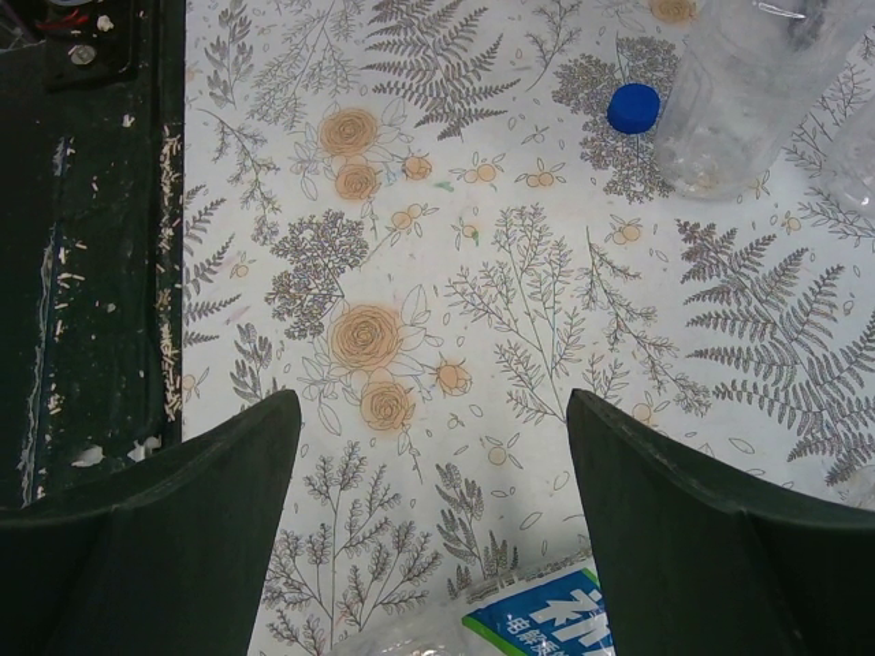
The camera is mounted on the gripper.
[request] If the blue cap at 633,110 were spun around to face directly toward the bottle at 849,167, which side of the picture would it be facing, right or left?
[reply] Right.
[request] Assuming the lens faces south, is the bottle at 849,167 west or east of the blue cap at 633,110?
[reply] West.
